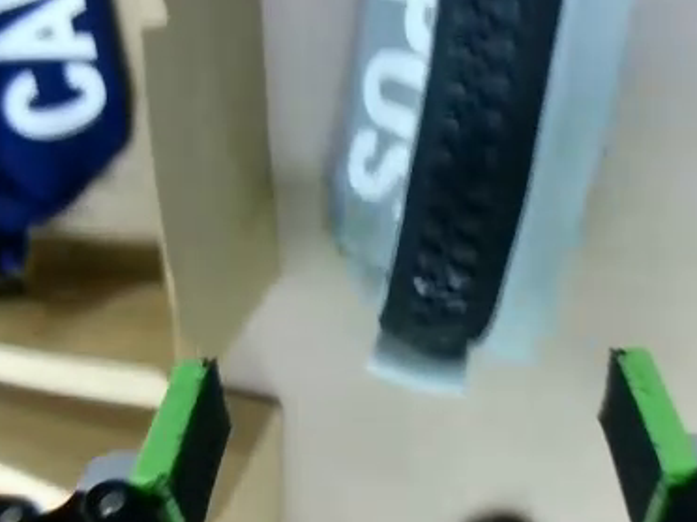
How long would a straight line from point column 107, row 502 to the grey pouch near column 480, row 57 be? Tell me briefly.
Answer:
About 0.105 m apart.
In terms of depth, which comes first from the camera: the grey pouch near column 480, row 57 or point column 536, row 489? Tell me briefly.
Answer:
The grey pouch near column 480, row 57 is closest.
Please tell me the depth of point column 341, row 296 as seen from the camera. Tell me briefly.
Answer:
Around 0.264 m.
From point column 341, row 296, how far is point column 139, row 464? Tell me briefly.
Answer:
approx 0.162 m
Which one is more distant from the lens: point column 139, row 464 or point column 358, row 438? Tell me briefly.
Answer:
Point column 358, row 438 is farther.
Out of point column 546, row 406 and point column 107, row 502, which is closer in? Tell me briefly.
Answer:
I'd say point column 107, row 502.
need distance point column 536, row 489 to point column 546, row 406
Tell me briefly.
Answer:
The distance is about 0.046 m.
please estimate depth for point column 349, row 343
Tell me briefly.
Answer:
Estimated at 0.272 m.
